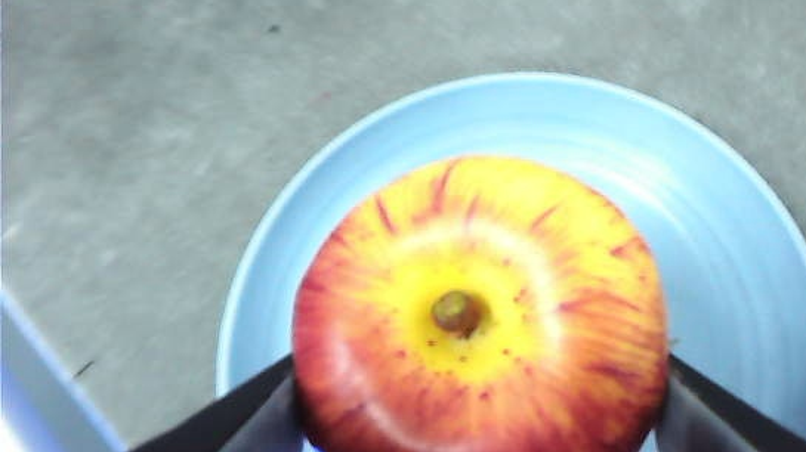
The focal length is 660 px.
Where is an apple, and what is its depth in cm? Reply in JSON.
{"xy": [481, 319], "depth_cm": 10.3}
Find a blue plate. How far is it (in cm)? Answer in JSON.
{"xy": [747, 302], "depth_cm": 23.7}
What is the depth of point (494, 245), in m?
0.106
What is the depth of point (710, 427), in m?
0.095
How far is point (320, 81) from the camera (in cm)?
28.9
